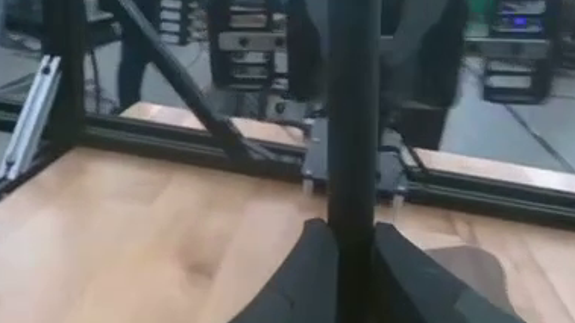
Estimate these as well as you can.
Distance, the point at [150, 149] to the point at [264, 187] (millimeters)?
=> around 151 millimetres
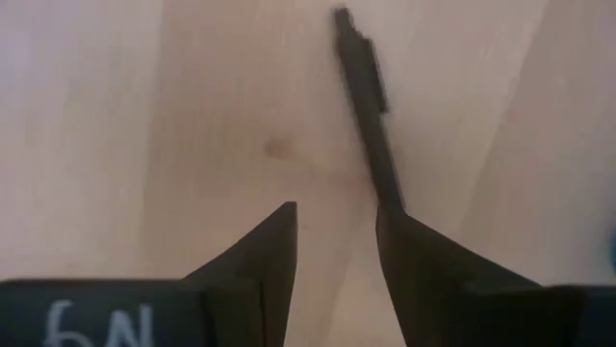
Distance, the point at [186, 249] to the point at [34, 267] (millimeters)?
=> around 69 millimetres
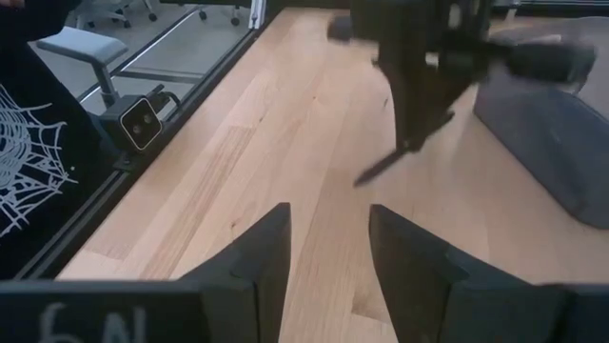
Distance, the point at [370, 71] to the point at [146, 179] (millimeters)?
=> around 313 millimetres
